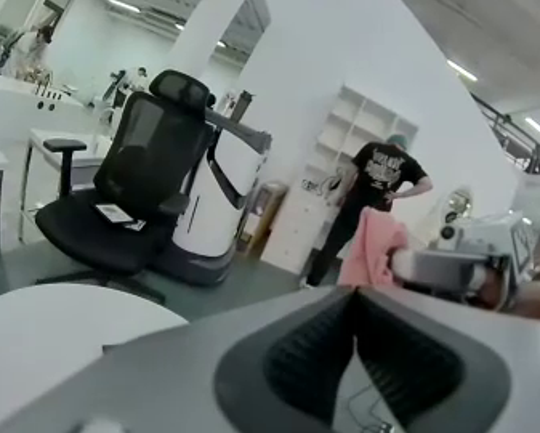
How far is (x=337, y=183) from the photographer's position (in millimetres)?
2231

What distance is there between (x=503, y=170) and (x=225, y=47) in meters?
5.66

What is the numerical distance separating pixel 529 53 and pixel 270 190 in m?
6.79

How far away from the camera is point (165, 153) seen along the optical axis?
1349mm

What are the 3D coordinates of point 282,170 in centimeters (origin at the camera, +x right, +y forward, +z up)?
(13.1, 267.8, 50.1)

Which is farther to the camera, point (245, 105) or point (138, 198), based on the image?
point (245, 105)

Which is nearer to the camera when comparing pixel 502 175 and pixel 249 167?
pixel 249 167

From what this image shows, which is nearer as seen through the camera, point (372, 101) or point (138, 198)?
point (138, 198)

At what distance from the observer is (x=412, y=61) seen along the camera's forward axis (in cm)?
215.9

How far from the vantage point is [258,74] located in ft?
8.47

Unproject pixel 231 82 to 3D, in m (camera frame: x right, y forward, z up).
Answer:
(-0.916, 4.605, 2.663)

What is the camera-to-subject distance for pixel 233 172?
1.54 meters

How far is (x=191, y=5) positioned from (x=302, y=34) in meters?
3.24

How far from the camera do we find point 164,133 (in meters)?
1.33

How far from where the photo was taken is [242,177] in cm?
159.5

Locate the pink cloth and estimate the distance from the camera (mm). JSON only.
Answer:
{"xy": [374, 246], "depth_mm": 166}

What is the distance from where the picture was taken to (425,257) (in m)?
0.15

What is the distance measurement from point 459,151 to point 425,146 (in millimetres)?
505
